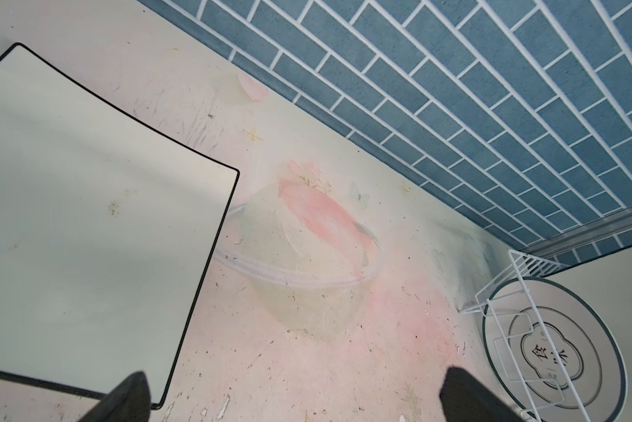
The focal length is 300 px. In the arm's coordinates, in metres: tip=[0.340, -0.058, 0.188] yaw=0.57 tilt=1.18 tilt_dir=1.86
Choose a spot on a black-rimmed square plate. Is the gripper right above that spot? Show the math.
Black-rimmed square plate: at (40, 218)
Spot straight below the gripper: (150, 418)
Offset right in the picture ≈ -0.112 m
Offset up in the picture ≈ 0.120 m
Picture right, in the arm's axes = (cos(yaw), sin(yaw)) = (cos(0.57), sin(0.57)) = (0.842, 0.540)
Picture up, in the arm's axes = (-sin(yaw), cos(yaw)) = (-0.540, 0.842)
Move = offset right × picture right + offset up × picture up = -0.112 × (0.842, 0.540) + 0.120 × (-0.540, 0.842) = (-0.159, 0.041) m
Target = tip + move = (0.340, -0.058) + (-0.159, 0.041) = (0.181, -0.017) m
Distance to move = √((-0.159)² + 0.041²) = 0.164 m
Lined up (within 0.02 m)? 0.164 ≥ 0.02, so no
